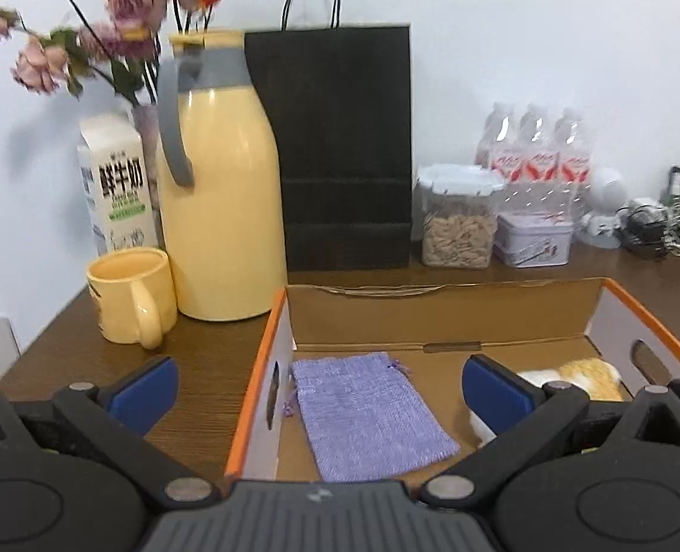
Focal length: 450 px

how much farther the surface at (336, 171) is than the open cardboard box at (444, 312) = 15cm
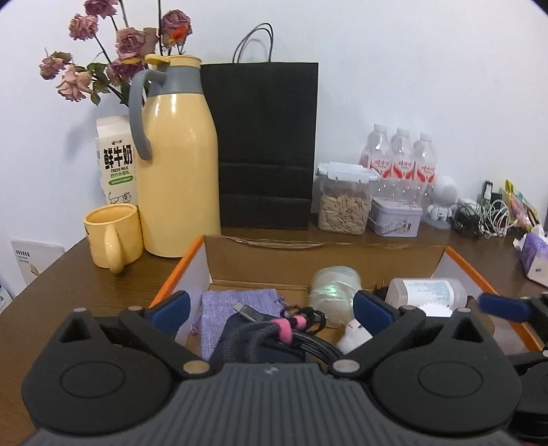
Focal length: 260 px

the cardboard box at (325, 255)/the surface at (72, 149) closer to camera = the cardboard box at (325, 255)
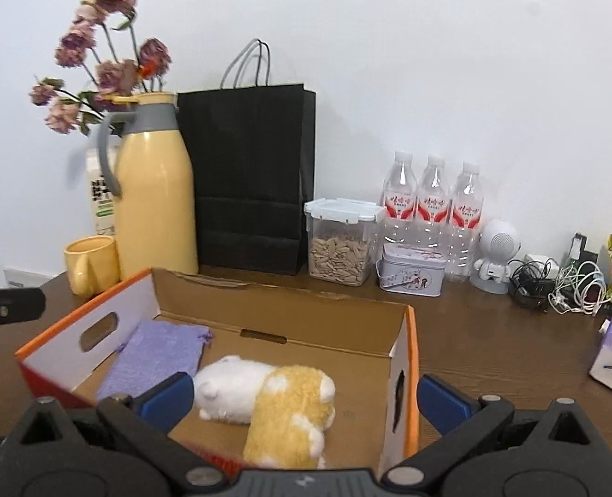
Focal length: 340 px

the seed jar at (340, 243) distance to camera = 54cm
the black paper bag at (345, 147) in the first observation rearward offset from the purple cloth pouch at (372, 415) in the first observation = 22cm
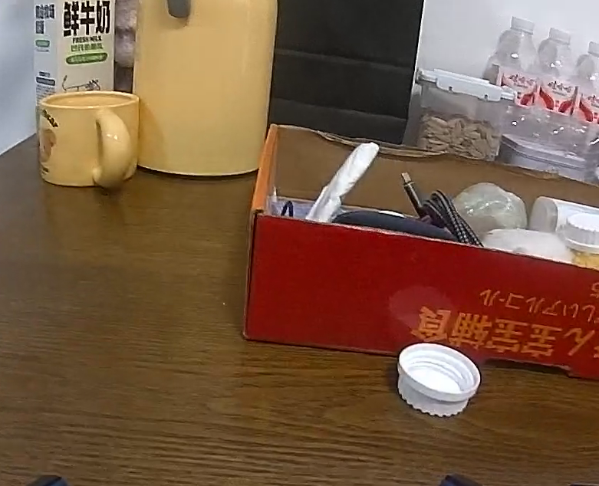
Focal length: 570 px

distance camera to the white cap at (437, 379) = 26cm
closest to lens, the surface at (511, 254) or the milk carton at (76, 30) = the surface at (511, 254)
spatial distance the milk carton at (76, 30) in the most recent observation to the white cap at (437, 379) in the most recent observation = 52cm
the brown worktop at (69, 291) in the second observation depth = 27cm
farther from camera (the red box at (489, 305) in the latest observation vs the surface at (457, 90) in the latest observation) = the surface at (457, 90) in the latest observation
